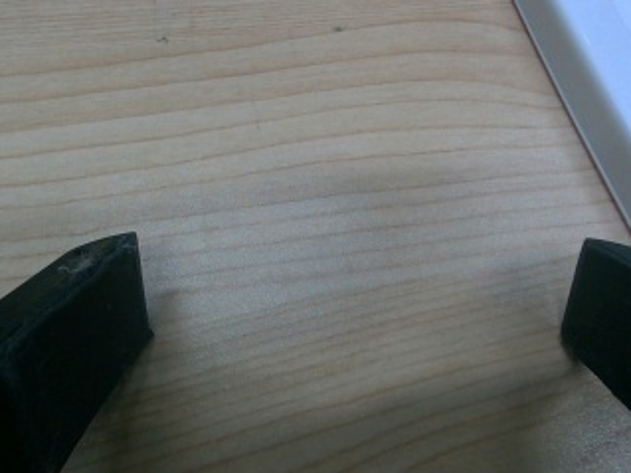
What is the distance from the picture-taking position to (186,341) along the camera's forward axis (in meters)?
0.10

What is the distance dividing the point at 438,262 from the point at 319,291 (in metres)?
0.03

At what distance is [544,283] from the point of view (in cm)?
10.1

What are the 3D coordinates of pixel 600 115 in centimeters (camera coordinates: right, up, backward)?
(7.9, 3.3, -11.8)

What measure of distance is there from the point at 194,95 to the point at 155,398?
8.3cm

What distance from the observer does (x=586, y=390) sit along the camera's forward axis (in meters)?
0.09

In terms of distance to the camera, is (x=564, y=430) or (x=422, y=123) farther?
(x=422, y=123)

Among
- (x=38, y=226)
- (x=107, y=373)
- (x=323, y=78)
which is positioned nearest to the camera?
(x=107, y=373)

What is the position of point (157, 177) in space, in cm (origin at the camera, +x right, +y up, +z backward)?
(-4.2, 1.6, -11.3)

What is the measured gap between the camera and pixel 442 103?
124mm

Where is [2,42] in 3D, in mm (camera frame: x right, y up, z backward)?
(-98, 61, -134)

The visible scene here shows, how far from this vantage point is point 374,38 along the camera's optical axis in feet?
0.44

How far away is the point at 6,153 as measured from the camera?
116 millimetres

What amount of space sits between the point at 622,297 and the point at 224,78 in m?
0.11

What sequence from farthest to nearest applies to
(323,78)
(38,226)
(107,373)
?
(323,78) → (38,226) → (107,373)

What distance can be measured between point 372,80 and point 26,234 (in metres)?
0.10

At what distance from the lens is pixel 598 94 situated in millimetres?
117

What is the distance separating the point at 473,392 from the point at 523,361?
14 mm

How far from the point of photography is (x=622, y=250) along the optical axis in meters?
0.07

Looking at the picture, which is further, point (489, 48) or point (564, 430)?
point (489, 48)

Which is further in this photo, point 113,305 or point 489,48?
point 489,48

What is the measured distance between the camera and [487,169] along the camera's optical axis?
114mm
